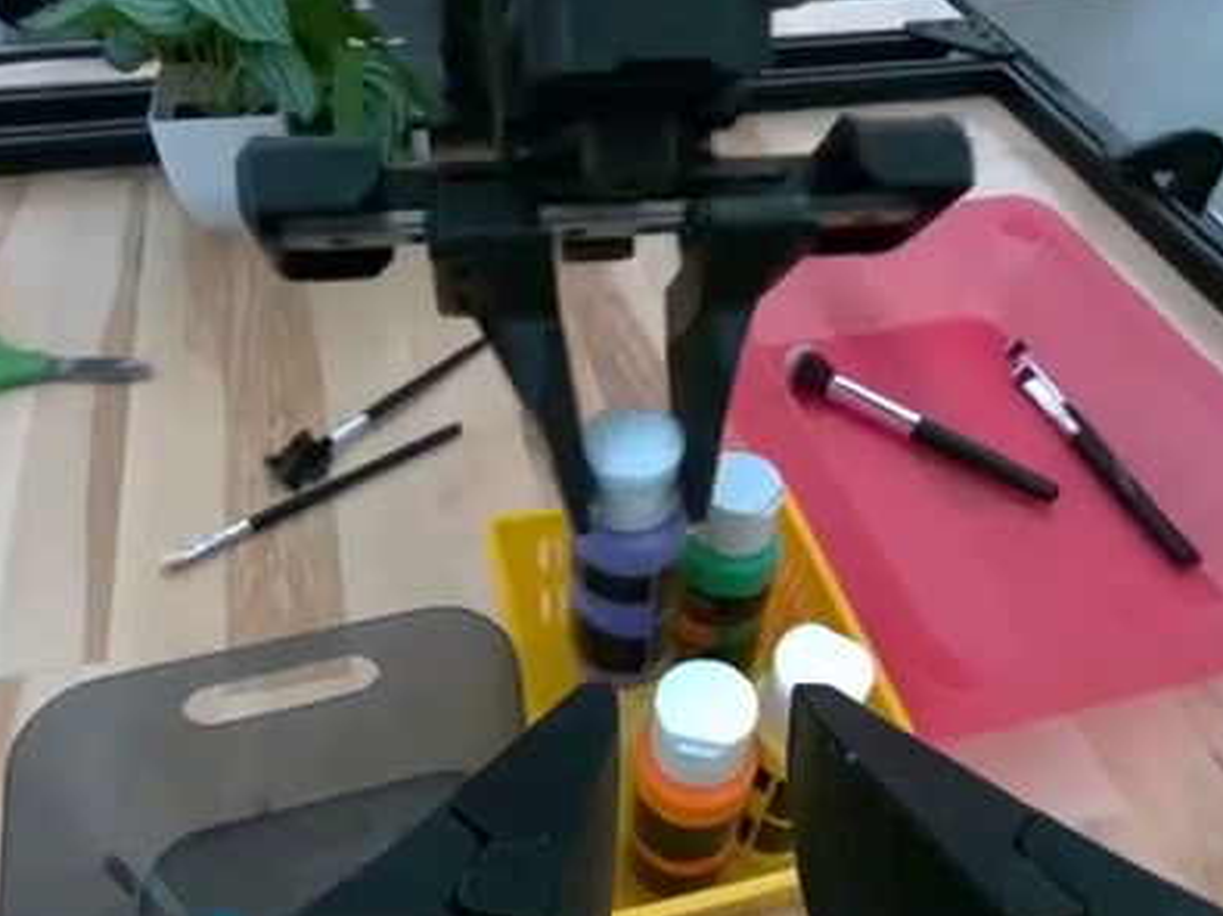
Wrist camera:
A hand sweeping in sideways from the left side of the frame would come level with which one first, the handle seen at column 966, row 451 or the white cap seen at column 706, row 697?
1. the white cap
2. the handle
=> 1
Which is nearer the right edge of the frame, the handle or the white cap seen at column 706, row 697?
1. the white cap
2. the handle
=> 2
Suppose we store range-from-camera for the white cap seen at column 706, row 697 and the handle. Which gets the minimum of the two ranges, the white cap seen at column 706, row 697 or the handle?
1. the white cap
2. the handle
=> 1
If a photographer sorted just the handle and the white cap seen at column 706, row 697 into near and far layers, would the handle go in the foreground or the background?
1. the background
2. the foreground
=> 1
